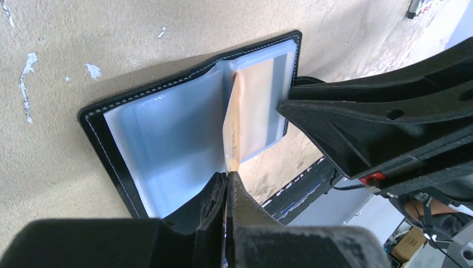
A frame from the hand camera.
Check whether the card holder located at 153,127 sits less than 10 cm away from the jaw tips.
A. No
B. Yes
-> B
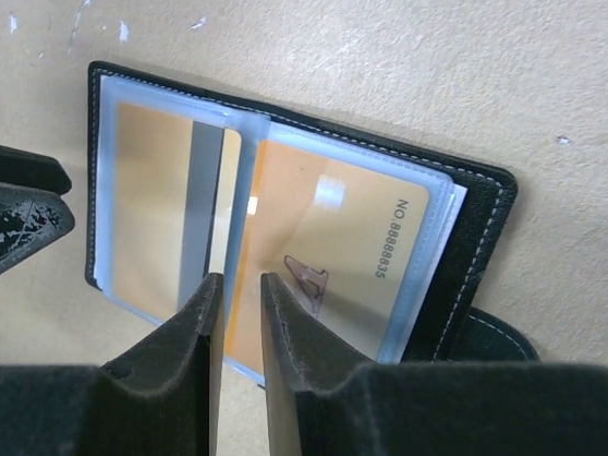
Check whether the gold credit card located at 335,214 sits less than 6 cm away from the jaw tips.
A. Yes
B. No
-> A
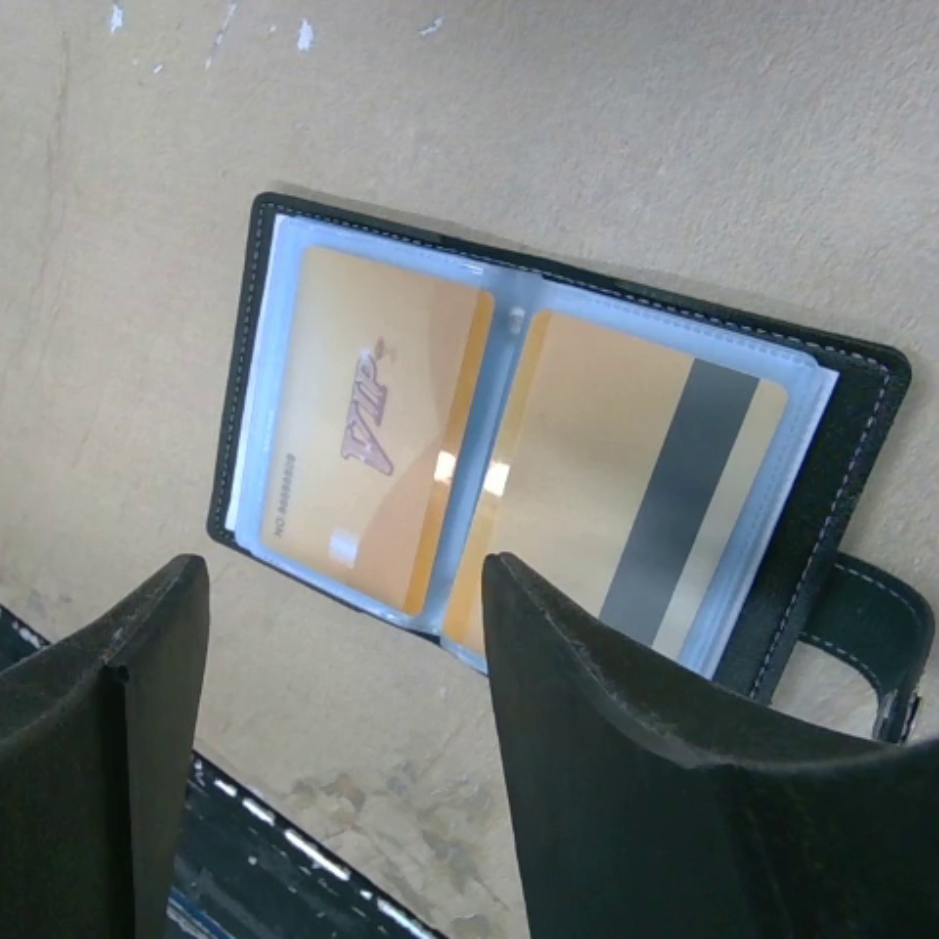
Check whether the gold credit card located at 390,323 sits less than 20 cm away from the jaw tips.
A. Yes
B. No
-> A
